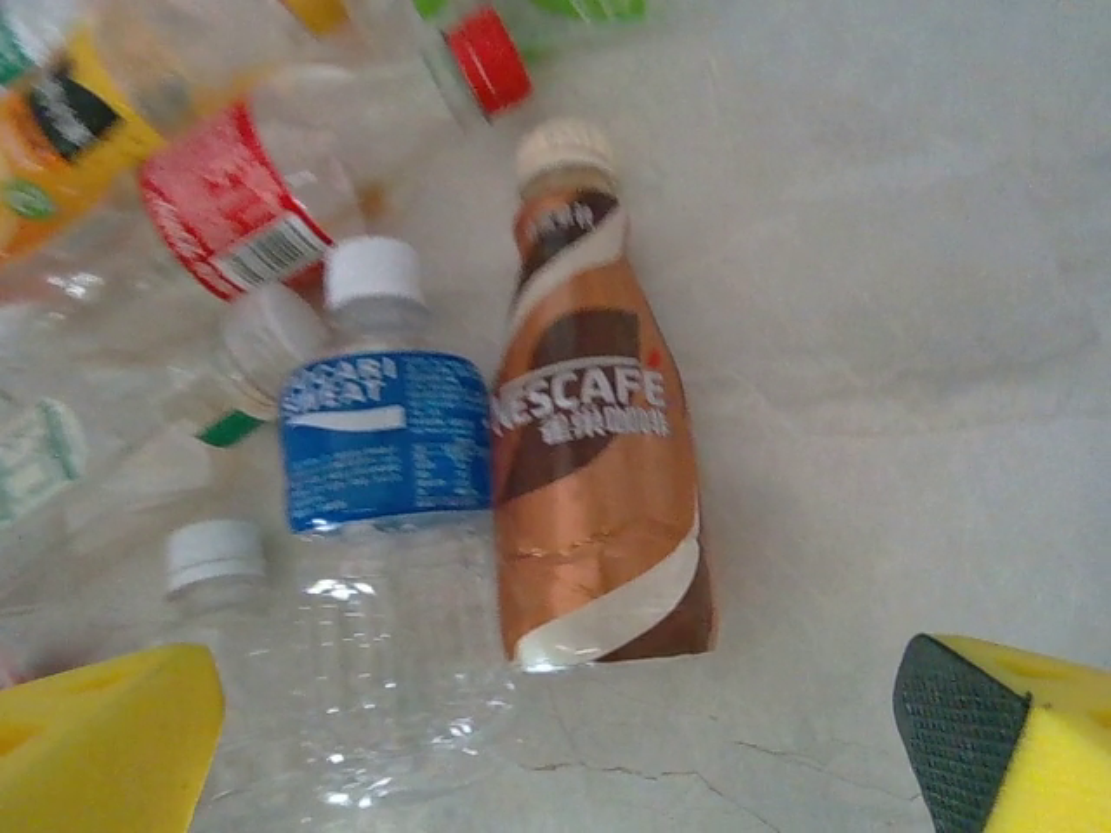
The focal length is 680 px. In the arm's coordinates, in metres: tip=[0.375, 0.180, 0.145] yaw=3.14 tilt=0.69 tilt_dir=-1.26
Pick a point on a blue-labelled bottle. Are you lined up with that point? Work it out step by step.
Blue-labelled bottle: pixel (381, 443)
Where the gripper would land if lowered straight down: (629, 624)
Gap right in the image: about -0.065 m
Gap up in the image: about 0.045 m
Image right, in the arm's axes = (cos(yaw), sin(yaw)) = (cos(3.14), sin(3.14)) = (-1.000, 0.002)
Image up, in the arm's axes = (-sin(yaw), cos(yaw)) = (-0.002, -1.000)
Move = gap right * image right + gap up * image up = -0.065 * (-1.000, 0.002) + 0.045 * (-0.002, -1.000) = (0.065, -0.045) m
Target = tip + move = (0.375, 0.180) + (0.065, -0.045) = (0.440, 0.135) m
Distance to move = sqrt(0.065^2 + (-0.045)^2) = 0.079 m
Lined up (within 0.02 m)? 0.079 >= 0.02, so no
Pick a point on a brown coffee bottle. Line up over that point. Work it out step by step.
Brown coffee bottle: pixel (601, 469)
Where the gripper would land if lowered straight down: (629, 624)
Gap right in the image: about -0.006 m
Gap up in the image: about 0.036 m
Image right, in the arm's axes = (cos(yaw), sin(yaw)) = (cos(3.14), sin(3.14)) = (-1.000, 0.002)
Image up, in the arm's axes = (-sin(yaw), cos(yaw)) = (-0.002, -1.000)
Move = gap right * image right + gap up * image up = -0.006 * (-1.000, 0.002) + 0.036 * (-0.002, -1.000) = (0.006, -0.036) m
Target = tip + move = (0.375, 0.180) + (0.006, -0.036) = (0.381, 0.144) m
Distance to move = sqrt(0.006^2 + (-0.036)^2) = 0.036 m
Lined up before moving (within 0.02 m)? 0.036 >= 0.02, so no
